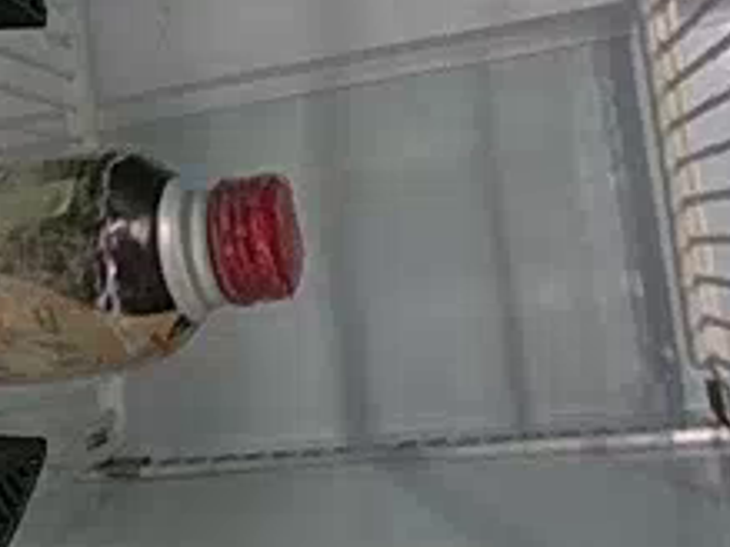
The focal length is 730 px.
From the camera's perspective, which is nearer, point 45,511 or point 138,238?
point 138,238

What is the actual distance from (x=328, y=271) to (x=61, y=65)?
0.17 metres

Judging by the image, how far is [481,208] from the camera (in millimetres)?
360

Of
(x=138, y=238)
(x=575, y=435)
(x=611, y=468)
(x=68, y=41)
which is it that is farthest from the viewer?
(x=68, y=41)

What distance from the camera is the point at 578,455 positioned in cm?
30.6

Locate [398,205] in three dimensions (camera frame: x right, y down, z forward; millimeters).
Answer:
(16, -35, 365)

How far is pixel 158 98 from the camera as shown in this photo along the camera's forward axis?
0.37 m

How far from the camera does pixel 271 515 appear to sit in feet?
0.89

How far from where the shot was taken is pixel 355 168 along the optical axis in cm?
36.5

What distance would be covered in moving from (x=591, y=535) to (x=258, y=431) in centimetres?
19.6

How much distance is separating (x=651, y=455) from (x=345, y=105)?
0.686 feet

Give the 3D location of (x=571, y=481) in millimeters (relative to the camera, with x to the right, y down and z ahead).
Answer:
(75, 76, 277)

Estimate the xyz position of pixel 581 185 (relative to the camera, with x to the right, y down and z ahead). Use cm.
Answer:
(10.3, -4.3, 35.2)

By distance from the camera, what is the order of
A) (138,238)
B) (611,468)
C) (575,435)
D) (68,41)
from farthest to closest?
(68,41) → (575,435) → (611,468) → (138,238)

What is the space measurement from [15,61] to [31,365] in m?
0.19

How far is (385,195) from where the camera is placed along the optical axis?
1.197 feet

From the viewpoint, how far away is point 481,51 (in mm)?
352

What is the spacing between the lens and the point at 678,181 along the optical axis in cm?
32.1

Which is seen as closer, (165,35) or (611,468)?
(611,468)

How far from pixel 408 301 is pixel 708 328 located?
13.3 cm

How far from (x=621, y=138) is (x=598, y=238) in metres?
0.05

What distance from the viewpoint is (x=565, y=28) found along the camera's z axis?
34.4 cm

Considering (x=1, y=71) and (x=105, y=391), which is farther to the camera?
(x=105, y=391)
